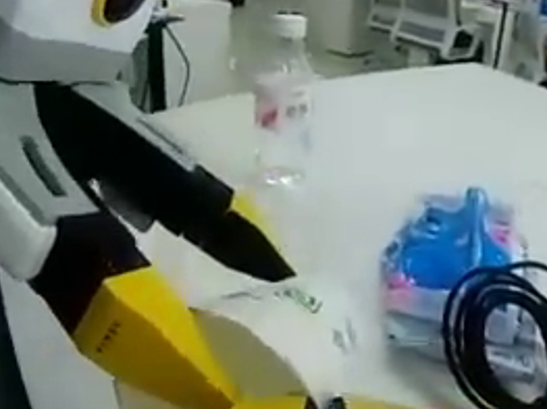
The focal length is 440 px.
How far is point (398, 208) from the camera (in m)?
0.452
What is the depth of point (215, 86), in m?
2.226
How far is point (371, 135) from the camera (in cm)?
61.3
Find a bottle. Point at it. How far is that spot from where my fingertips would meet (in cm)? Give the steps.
Where the fingertips would meet: at (363, 385), depth ≈ 12.8 cm
Bottle: at (283, 77), depth ≈ 41.1 cm
Forward = object depth - fingertip depth = 41.1 - 12.8 = 28.3 cm
Right of the fingertips ≈ -5.3 cm
Down from the fingertips ≈ -18.0 cm
Total distance = √(forward² + right² + down²) = √(28.3² + (-5.3)² + (-18.0)²) = 34.0 cm
